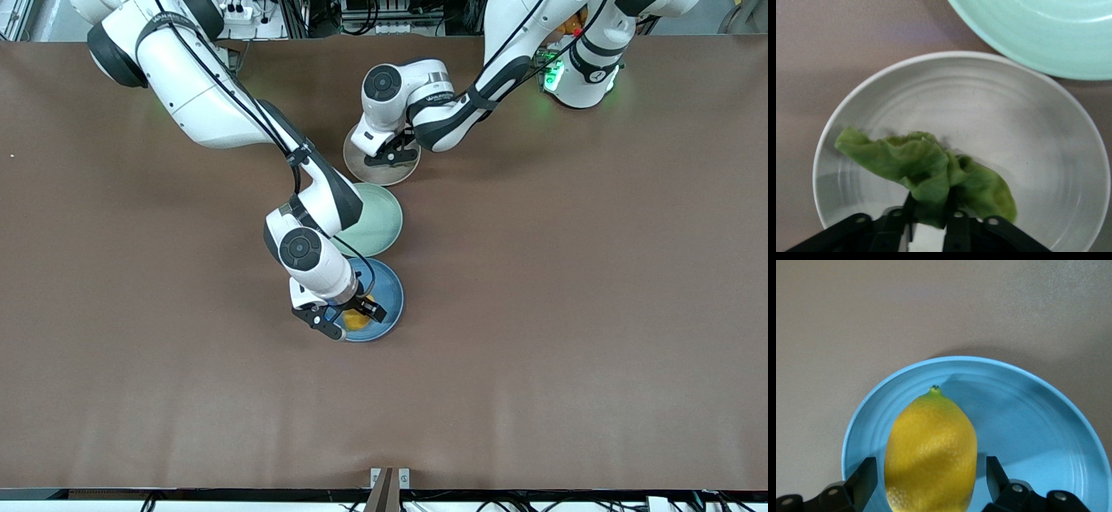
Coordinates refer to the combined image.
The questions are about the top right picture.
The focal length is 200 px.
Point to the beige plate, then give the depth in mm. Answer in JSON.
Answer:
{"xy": [1028, 131], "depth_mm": 136}

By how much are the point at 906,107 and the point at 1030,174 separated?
101 mm

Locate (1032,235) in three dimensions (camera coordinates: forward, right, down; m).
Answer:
(0.162, 0.070, 0.086)

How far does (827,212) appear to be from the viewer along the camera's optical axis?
0.473 feet

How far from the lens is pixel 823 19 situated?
0.12 m

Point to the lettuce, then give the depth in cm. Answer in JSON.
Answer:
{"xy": [923, 168], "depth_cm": 12.5}

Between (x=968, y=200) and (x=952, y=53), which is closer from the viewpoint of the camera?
(x=952, y=53)

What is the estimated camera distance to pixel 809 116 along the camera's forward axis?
0.15 metres

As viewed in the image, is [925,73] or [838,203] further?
[838,203]

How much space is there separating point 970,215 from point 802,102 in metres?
0.14

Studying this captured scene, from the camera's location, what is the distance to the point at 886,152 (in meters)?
0.12

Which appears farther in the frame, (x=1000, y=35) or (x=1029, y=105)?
(x=1029, y=105)

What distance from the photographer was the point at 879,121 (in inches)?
5.42

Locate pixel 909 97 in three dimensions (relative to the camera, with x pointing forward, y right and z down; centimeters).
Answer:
(13.1, -2.3, -2.0)

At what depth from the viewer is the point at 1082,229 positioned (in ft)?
0.47

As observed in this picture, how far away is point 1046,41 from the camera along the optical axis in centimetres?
11.1

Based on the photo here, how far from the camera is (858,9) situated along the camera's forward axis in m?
0.12

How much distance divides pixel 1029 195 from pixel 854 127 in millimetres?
135

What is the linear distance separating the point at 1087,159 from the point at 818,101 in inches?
7.36
